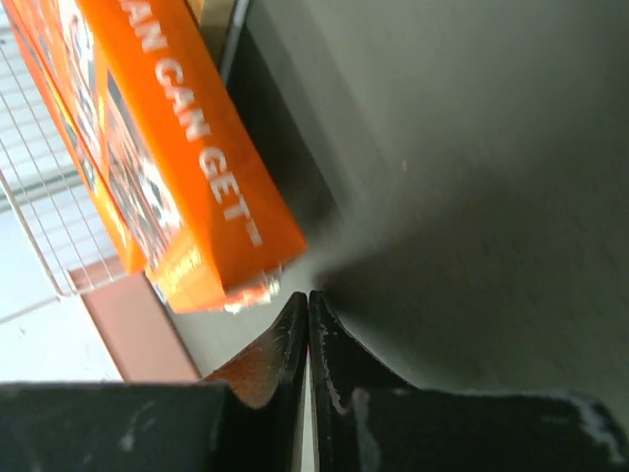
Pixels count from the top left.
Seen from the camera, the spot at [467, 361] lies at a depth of 96mm.
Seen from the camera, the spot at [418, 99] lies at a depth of 77mm.
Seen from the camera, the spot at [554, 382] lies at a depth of 78mm.
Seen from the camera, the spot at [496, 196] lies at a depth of 72mm.
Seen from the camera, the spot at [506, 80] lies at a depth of 62mm.
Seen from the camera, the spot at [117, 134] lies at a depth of 119mm.
